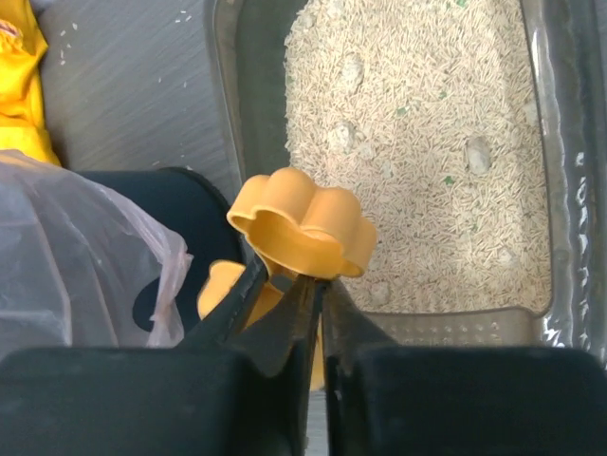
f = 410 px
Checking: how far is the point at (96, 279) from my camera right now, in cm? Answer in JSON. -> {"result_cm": 31.2}
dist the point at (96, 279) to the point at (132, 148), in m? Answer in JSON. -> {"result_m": 0.281}
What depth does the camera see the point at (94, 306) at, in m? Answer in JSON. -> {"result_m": 0.308}
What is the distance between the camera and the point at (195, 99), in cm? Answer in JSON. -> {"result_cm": 47.0}
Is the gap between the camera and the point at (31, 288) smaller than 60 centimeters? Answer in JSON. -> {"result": true}
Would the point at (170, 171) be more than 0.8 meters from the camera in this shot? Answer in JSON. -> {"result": false}
